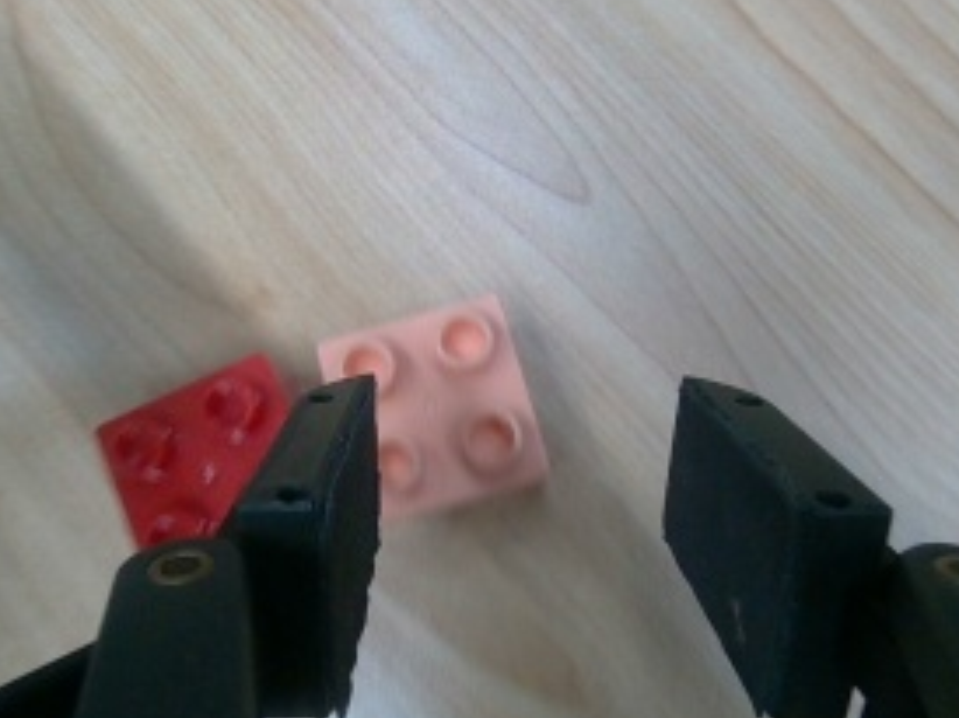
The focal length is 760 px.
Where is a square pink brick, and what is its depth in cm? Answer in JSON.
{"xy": [460, 429], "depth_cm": 12.3}
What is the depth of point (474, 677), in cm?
13.4
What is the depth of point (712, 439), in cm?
9.0
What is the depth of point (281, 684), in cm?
7.6
